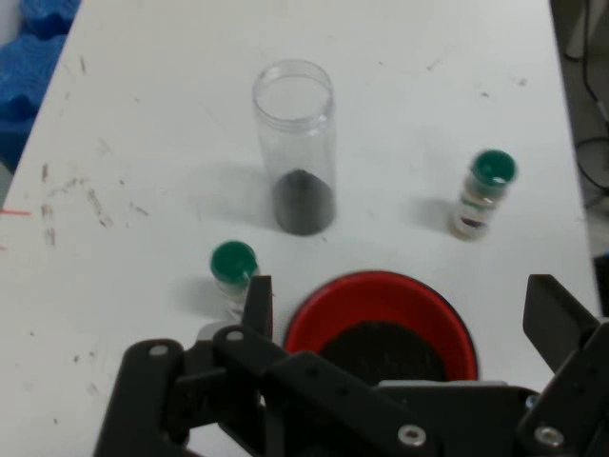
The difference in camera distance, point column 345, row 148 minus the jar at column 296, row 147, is 18.4 cm.
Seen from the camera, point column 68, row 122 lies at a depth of 66.6 cm.
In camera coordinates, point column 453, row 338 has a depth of 47.0 cm.
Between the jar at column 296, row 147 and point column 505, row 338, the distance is 25.6 cm.
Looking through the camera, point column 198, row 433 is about 49.1 cm away.
